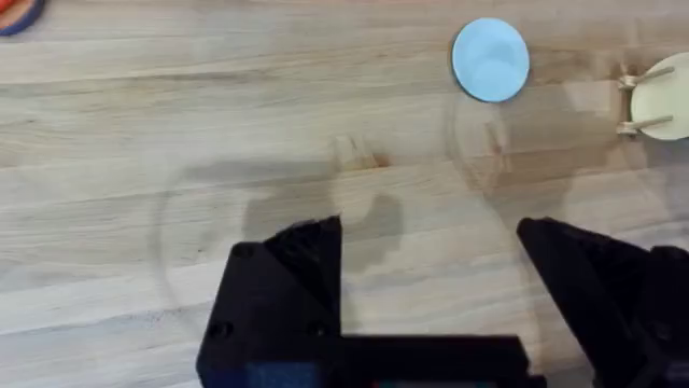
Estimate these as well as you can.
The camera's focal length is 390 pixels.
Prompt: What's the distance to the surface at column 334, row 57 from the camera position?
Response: Estimated at 50.6 cm.

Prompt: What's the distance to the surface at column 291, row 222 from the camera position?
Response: Estimated at 49.4 cm.

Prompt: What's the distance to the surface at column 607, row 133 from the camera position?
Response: Estimated at 58.1 cm.

